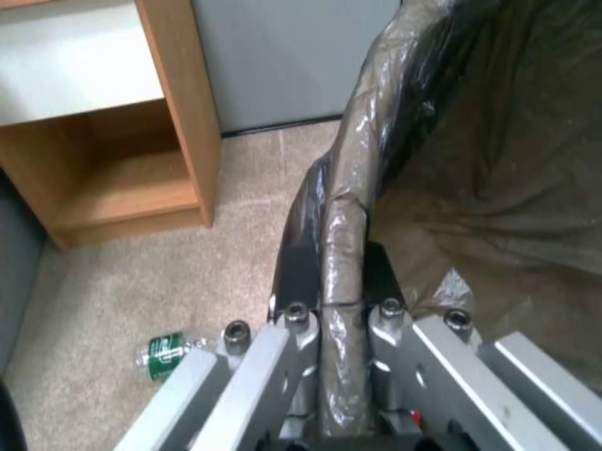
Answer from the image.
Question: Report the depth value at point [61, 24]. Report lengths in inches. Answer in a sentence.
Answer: The camera is 18.9 inches from point [61, 24].

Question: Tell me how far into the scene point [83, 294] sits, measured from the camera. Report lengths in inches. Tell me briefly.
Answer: About 28.7 inches.

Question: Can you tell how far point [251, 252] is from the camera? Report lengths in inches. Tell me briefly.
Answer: About 29.8 inches from the camera.

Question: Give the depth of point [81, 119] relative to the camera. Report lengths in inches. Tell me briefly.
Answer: 35.4 inches, roughly.

